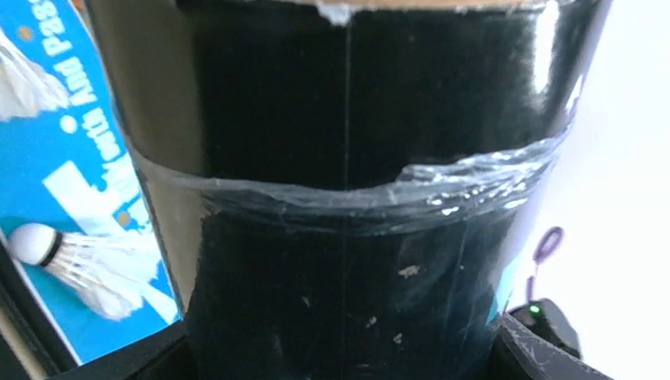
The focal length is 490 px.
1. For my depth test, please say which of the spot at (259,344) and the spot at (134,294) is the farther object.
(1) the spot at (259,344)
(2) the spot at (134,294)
(2)
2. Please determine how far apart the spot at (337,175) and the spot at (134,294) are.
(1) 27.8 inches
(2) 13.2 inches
(2)
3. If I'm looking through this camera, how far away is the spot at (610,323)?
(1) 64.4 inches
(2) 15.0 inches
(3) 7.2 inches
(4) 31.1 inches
(4)
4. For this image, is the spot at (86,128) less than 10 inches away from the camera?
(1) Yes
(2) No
(2)
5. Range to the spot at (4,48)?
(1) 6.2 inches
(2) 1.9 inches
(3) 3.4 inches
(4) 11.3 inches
(4)
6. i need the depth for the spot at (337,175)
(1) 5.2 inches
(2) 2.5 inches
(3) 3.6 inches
(2)
